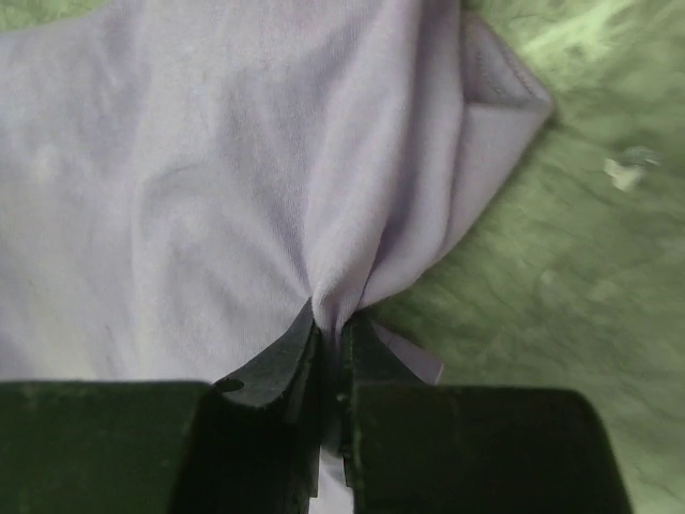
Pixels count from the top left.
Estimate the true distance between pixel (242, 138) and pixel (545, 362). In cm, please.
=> 12.8 centimeters
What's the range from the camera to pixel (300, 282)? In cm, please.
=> 14.6 centimeters
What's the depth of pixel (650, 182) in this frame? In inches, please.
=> 4.5 inches
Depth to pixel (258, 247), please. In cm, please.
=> 15.1 centimeters
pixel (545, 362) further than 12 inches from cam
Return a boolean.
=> false
